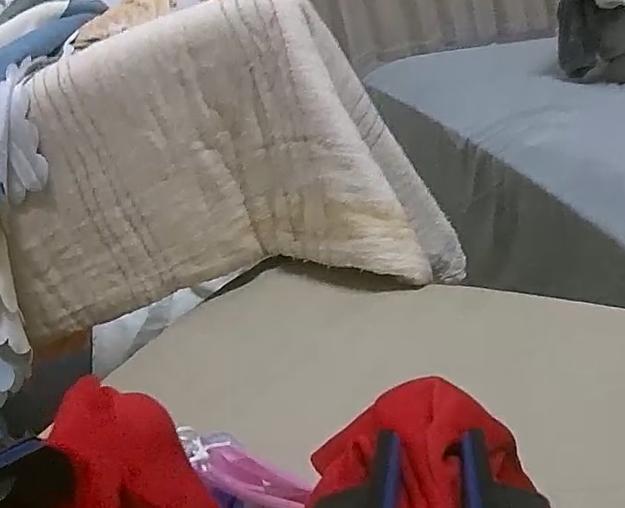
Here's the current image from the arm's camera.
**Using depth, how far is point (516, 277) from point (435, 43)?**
176.5cm

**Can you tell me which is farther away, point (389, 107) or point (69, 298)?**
point (389, 107)

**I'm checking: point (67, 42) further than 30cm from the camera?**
yes

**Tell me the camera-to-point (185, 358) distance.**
52.2cm

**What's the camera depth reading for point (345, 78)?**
54.6cm

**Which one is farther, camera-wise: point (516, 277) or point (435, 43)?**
point (435, 43)

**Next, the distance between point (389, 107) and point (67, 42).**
122.7cm

